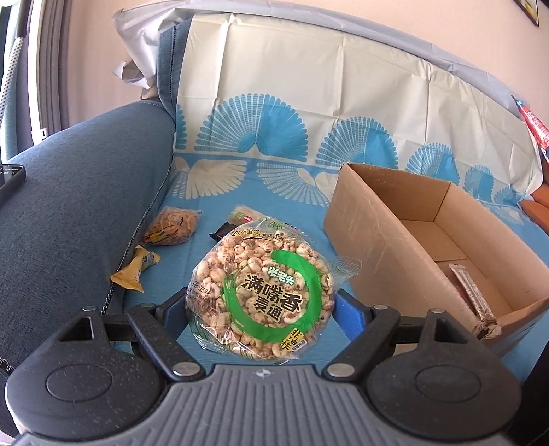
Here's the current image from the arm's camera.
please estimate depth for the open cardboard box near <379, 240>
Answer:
About 0.300 m
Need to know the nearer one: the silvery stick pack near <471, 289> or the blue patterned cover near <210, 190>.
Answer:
The silvery stick pack
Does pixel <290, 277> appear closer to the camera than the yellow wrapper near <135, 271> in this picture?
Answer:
Yes
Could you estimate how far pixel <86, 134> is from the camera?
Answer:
About 0.267 m
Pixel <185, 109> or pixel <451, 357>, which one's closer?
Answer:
Pixel <451, 357>
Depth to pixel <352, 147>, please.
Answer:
About 0.668 m
